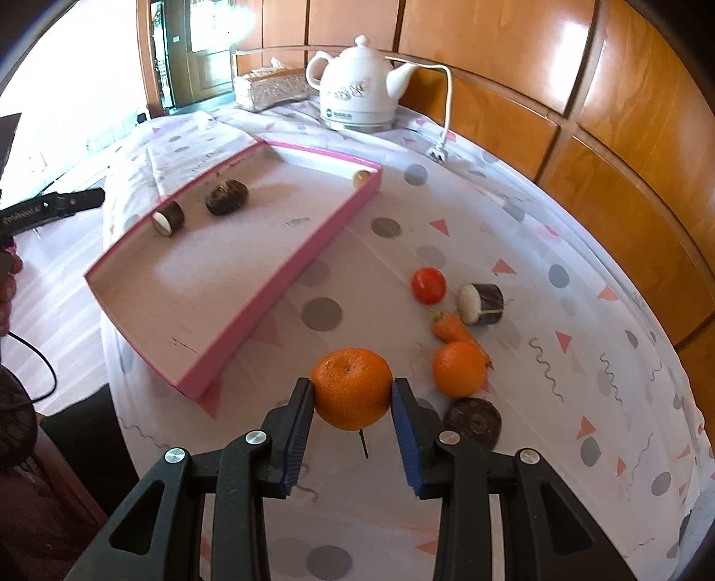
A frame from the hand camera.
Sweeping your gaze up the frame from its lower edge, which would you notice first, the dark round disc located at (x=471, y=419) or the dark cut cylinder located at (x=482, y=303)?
the dark round disc
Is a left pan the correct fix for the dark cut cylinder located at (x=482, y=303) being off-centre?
no
